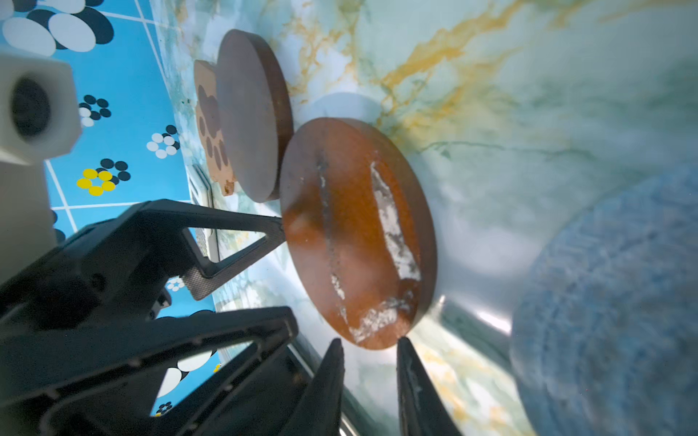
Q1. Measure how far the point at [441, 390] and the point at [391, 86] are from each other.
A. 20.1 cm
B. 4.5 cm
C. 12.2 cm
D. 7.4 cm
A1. C. 12.2 cm

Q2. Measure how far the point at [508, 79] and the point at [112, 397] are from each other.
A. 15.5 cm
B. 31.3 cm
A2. A. 15.5 cm

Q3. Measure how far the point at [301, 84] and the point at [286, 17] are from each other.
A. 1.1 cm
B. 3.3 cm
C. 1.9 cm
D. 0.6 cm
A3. B. 3.3 cm

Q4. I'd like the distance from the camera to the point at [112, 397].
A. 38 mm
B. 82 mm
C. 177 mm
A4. B. 82 mm

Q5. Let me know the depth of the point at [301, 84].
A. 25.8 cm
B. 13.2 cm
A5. B. 13.2 cm

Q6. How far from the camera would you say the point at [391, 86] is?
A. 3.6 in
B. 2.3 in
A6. A. 3.6 in

